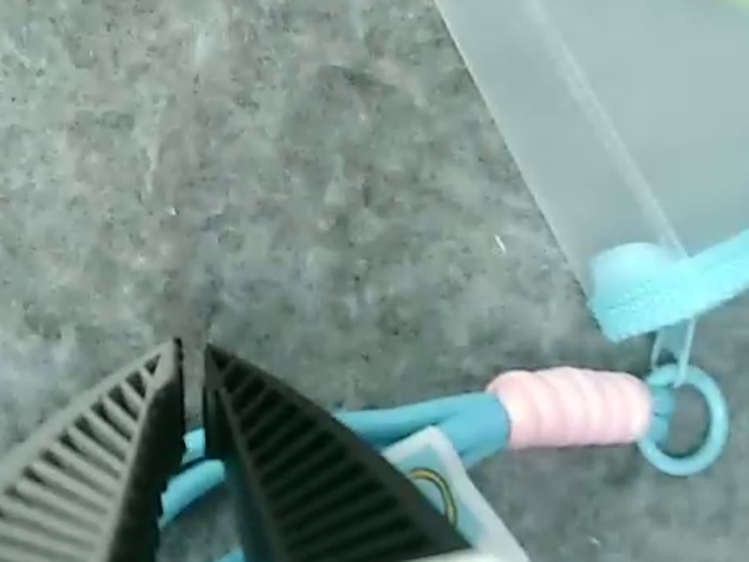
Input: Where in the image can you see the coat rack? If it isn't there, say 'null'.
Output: null
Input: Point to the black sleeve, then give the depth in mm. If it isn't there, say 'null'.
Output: null
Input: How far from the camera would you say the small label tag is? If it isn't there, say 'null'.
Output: 123mm
